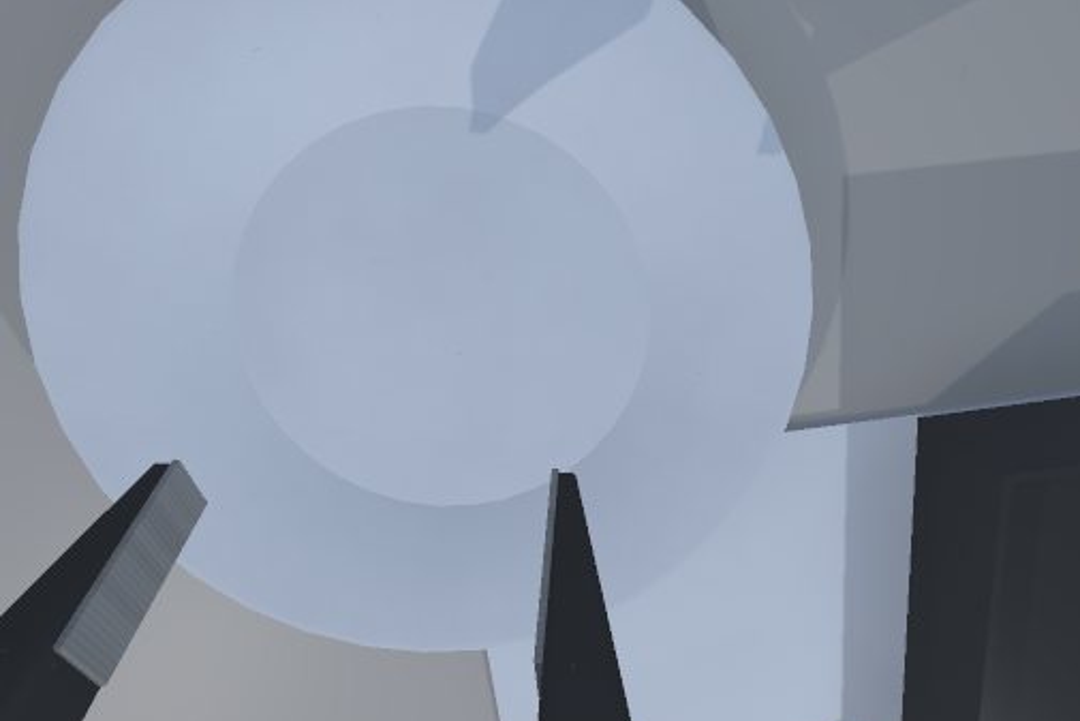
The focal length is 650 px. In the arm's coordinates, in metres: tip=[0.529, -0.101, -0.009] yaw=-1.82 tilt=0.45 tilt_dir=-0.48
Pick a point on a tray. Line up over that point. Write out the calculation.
Tray: pixel (1061, 681)
Going straight down, the gripper lands at: (432, 362)
Offset right in the image: about 0.247 m
Offset up in the image: about -0.142 m
Image right, in the arm's axes = (cos(yaw), sin(yaw)) = (cos(-1.82), sin(-1.82)) = (-0.247, -0.969)
Image up, in the arm's axes = (-sin(yaw), cos(yaw)) = (0.969, -0.247)
Move = offset right * image right + offset up * image up = 0.247 * (-0.247, -0.969) + (-0.142) * (0.969, -0.247) = (-0.199, -0.204) m
Goal = tip + move = (0.529, -0.101) + (-0.199, -0.204) = (0.330, -0.305) m
Distance to move = sqrt((-0.199)^2 + (-0.204)^2) = 0.285 m
Lined up to begin with (within 0.02 m)? 0.285 >= 0.02, so no
